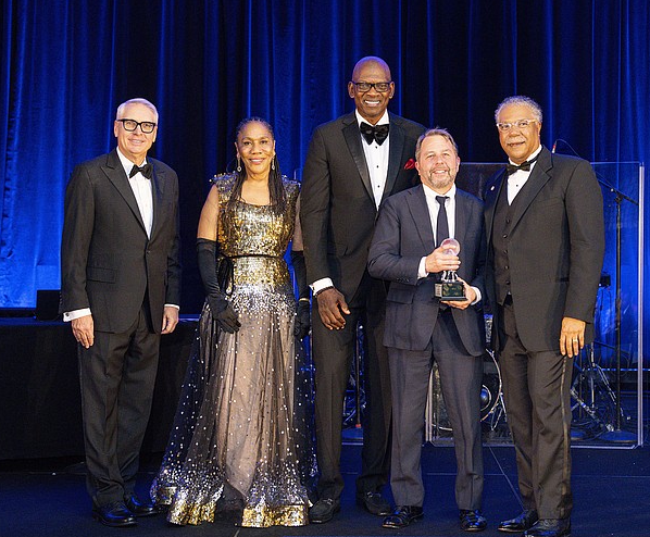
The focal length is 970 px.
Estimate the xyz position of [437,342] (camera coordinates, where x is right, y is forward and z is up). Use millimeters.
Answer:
(432, 3714, -286)

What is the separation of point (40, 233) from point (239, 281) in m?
4.44

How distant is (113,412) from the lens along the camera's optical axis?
399 centimetres

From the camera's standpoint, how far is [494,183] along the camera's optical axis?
3.86m

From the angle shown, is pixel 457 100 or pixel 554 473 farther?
pixel 457 100

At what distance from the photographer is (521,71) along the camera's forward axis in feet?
25.8

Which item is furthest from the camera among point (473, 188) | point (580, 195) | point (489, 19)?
point (489, 19)

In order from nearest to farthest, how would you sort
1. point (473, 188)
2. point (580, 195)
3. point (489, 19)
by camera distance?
point (580, 195), point (473, 188), point (489, 19)

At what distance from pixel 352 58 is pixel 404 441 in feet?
15.8

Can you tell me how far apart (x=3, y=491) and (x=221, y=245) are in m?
1.58

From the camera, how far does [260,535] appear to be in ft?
12.1

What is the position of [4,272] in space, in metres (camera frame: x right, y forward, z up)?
(-2.64, 7.96, -0.03)

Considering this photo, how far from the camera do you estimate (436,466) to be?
5.06m

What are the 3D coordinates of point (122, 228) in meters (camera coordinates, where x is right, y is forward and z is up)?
(-0.83, 3.94, 0.16)

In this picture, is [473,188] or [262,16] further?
[262,16]

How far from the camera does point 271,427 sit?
13.0 ft

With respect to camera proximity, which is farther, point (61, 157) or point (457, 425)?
point (61, 157)

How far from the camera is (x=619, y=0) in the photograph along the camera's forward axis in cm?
776

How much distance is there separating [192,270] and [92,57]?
1.95 meters

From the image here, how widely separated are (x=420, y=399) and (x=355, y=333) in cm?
45

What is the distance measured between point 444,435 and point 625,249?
5.00 ft

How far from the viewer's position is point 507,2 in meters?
7.81

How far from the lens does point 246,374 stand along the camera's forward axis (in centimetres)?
396
